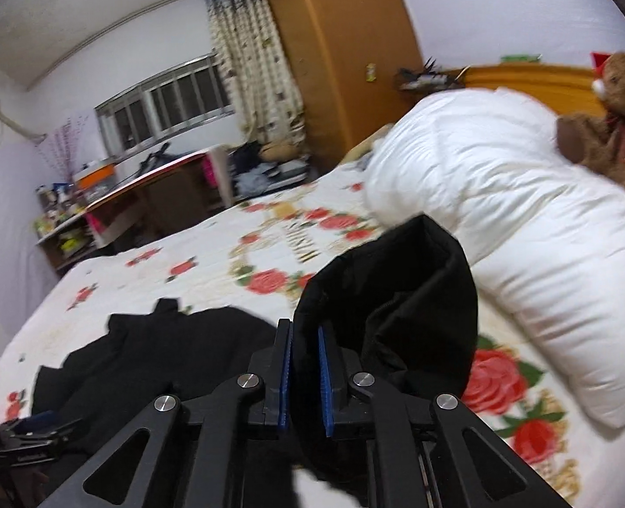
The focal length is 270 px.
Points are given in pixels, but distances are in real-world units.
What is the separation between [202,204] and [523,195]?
162.3cm

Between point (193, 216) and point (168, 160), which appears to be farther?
point (193, 216)

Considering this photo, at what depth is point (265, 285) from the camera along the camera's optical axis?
22.77 inches

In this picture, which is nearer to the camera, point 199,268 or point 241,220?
point 199,268

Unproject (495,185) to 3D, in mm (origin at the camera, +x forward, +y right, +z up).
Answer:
(304, 256, 97)

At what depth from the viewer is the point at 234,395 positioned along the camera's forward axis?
2.61 inches

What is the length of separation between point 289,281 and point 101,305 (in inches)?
25.75

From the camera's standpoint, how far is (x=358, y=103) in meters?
1.10

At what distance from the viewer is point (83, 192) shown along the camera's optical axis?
1.43 metres

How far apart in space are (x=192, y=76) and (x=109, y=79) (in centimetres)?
70.6

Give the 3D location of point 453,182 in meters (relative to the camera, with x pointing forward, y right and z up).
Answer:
(0.368, 0.219, 0.112)

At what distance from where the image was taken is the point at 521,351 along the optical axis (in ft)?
0.91

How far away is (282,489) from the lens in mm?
194

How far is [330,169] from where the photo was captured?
1.56 meters

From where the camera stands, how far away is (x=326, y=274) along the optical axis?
0.362ft

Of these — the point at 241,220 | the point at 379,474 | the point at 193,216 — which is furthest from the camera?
the point at 193,216

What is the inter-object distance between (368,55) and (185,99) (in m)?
1.32

